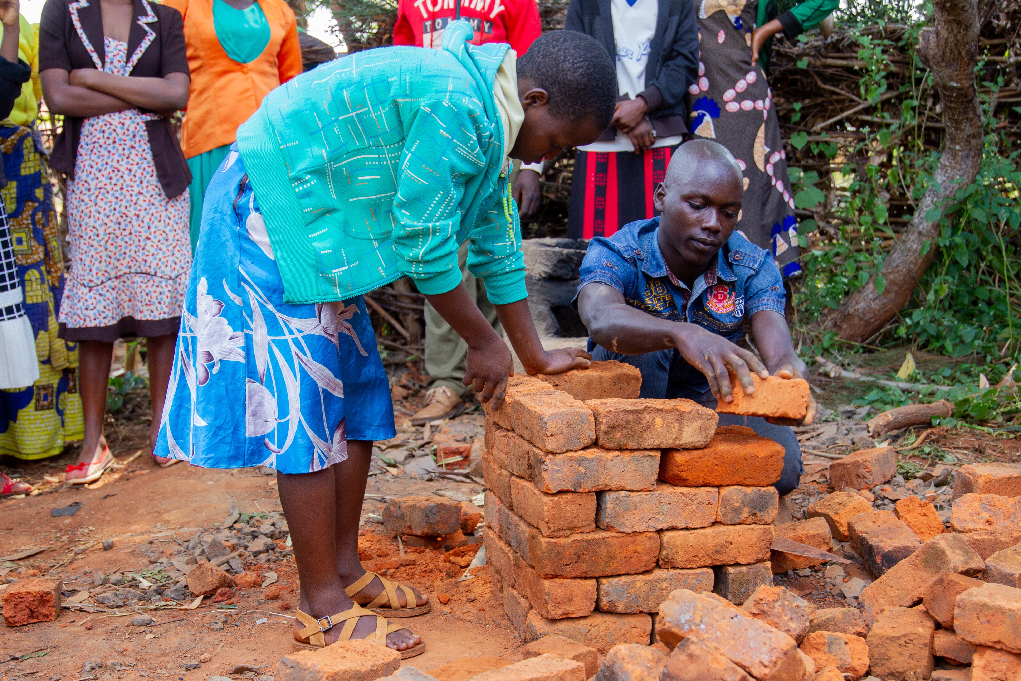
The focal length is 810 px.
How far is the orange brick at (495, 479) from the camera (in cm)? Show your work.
Edge pixels: (484, 452), (512, 506)
Actual size ~ 20.1 cm
Size in pixels = sqrt((512 - 484)**2 + (506 - 452)**2) = 61 px
Depth = focal length * actual size / size in pixels = 810 * 20.1 / 61 = 266.9 cm
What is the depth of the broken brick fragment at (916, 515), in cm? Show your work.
Edge pixels: (907, 497), (929, 539)
Actual size ~ 17.1 cm
Size in pixels = sqrt((929 - 907)**2 + (539 - 497)**2) = 47 px
Depth = focal length * actual size / size in pixels = 810 * 17.1 / 47 = 294.7 cm
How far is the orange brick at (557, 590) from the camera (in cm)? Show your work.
Edge pixels: (518, 582), (595, 605)
Actual size ~ 21.7 cm
Size in pixels = sqrt((595 - 518)**2 + (605 - 582)**2) = 80 px
Depth = focal length * actual size / size in pixels = 810 * 21.7 / 80 = 219.7 cm
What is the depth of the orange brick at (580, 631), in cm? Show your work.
Edge pixels: (524, 630), (650, 635)
Actual size ~ 34.7 cm
Size in pixels = sqrt((650 - 524)**2 + (635 - 630)**2) = 126 px
Depth = focal length * actual size / size in pixels = 810 * 34.7 / 126 = 223.1 cm
